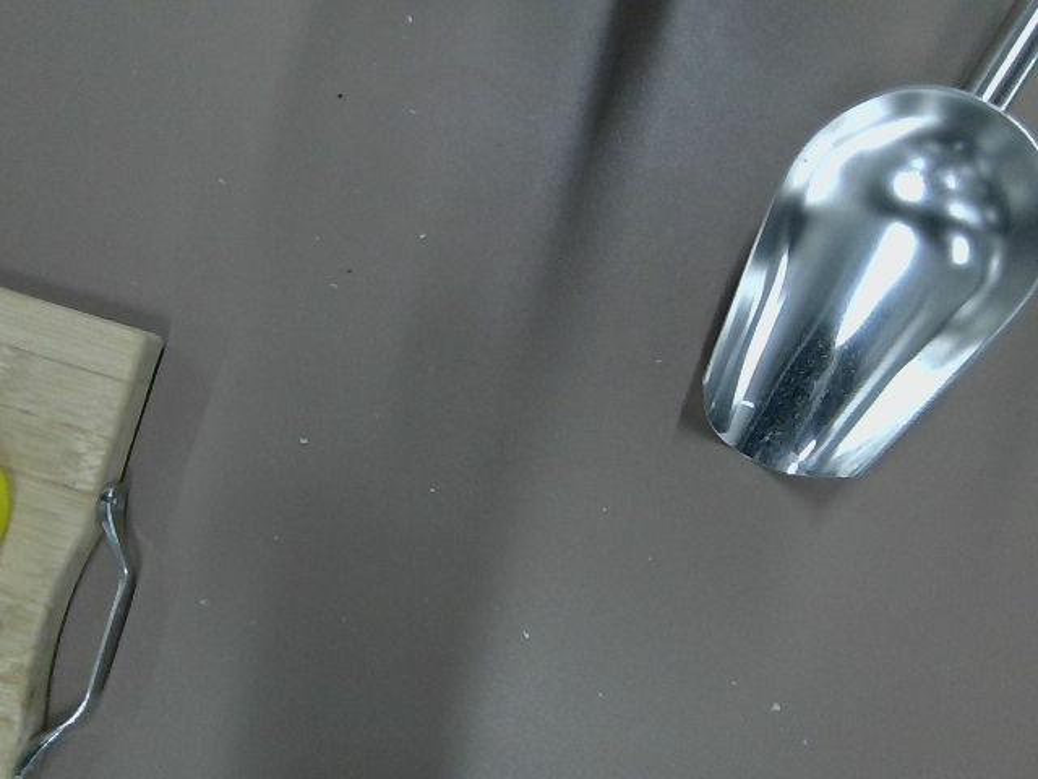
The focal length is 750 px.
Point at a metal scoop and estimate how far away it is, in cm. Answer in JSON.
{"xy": [860, 291], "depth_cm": 28.0}
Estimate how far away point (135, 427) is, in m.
0.301
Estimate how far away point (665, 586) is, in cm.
30.1
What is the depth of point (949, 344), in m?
0.278
